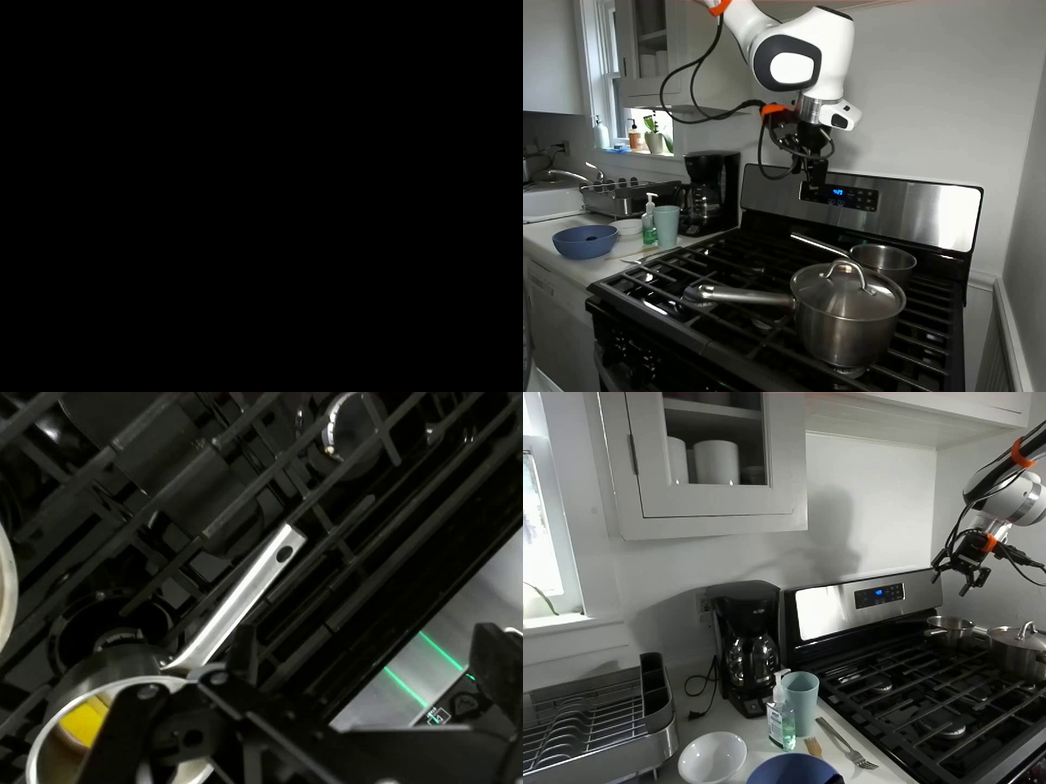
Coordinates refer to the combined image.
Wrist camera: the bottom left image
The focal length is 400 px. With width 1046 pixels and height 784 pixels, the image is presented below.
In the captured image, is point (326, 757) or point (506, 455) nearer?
point (326, 757)

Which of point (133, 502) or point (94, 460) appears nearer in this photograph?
point (94, 460)

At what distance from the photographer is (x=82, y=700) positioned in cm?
29.4

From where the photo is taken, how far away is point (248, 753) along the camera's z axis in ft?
0.319

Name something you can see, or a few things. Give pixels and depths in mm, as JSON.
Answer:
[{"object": "control panel", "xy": [442, 713], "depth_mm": 359}]

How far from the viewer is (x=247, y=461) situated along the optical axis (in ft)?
1.254

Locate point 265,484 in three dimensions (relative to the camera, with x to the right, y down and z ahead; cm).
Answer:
(0.4, -9.7, 37.4)

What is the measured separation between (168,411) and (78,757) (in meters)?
0.317

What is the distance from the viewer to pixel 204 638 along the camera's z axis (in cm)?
31.2

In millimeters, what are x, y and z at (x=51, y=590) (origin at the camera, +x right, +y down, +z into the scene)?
(-180, 3, 359)

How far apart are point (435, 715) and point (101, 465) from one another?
358 millimetres

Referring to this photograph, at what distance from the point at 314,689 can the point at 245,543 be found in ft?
0.704

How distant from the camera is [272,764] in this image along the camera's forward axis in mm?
101

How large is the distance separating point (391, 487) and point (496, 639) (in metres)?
0.352

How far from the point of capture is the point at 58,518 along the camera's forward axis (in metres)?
0.335

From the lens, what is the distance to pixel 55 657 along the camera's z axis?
0.400m

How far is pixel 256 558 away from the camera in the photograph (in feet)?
0.949

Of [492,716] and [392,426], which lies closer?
[492,716]
